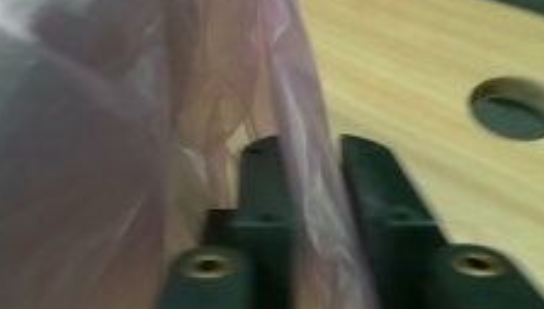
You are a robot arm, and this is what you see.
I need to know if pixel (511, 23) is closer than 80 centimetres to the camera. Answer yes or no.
yes
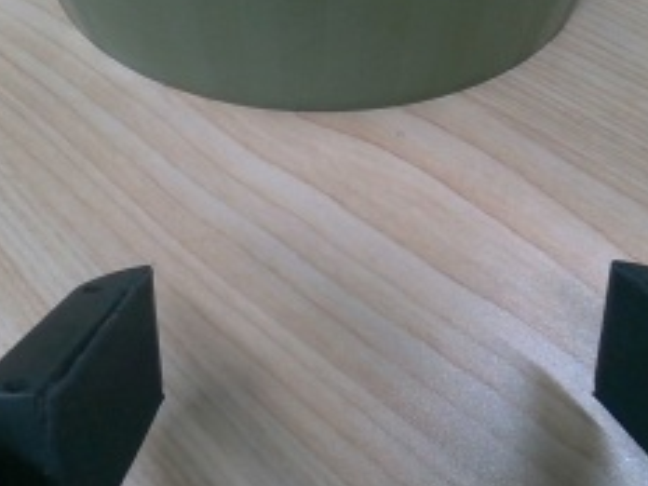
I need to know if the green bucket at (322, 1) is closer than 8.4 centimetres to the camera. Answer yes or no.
no
